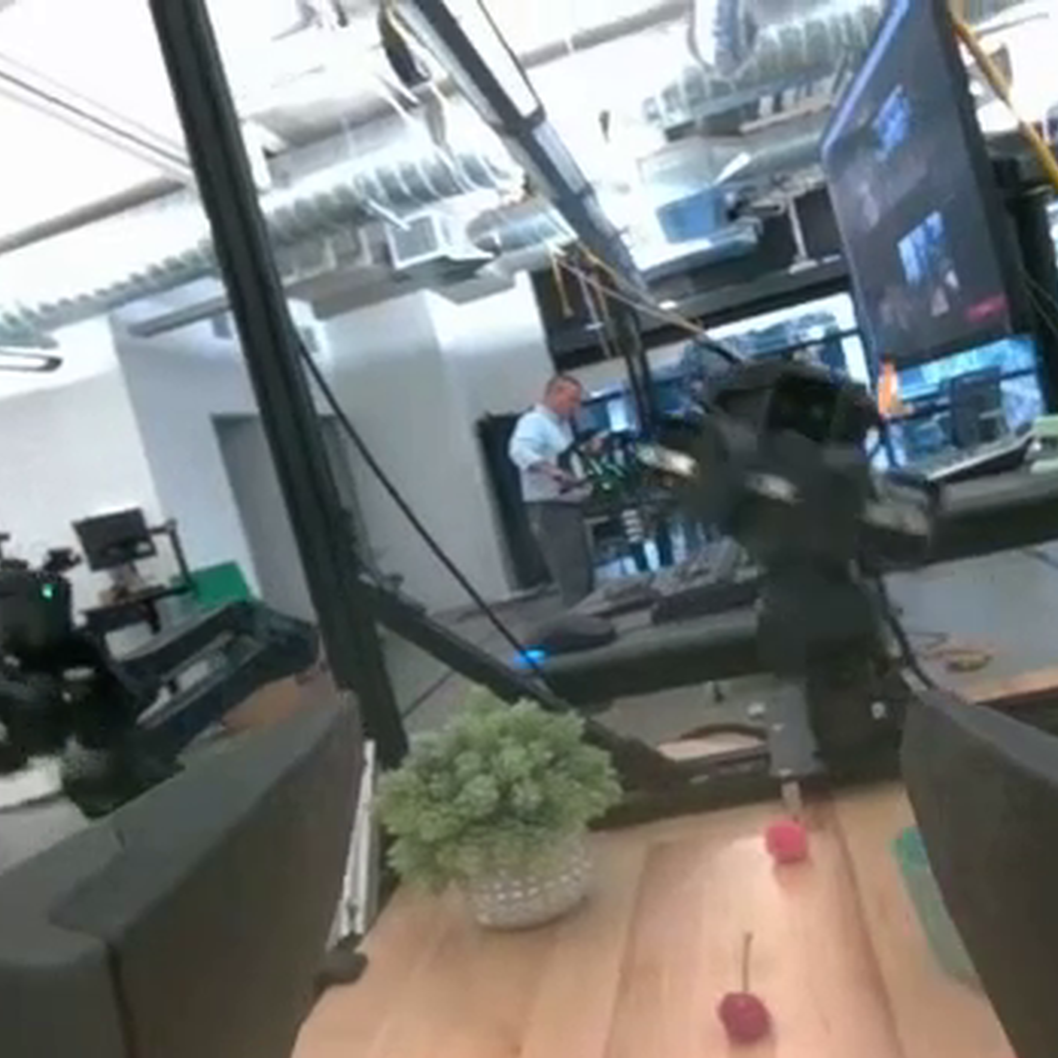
Input: From the camera's view, the space between the fuzzy green plant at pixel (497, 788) and the red berry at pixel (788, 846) lies on which side of the fuzzy green plant, right or left?
Options: left | right
Output: right
Input: To group a napkin with the red berry, which side of the photo, left or right, should it be placed on?
Options: left | right
Output: right
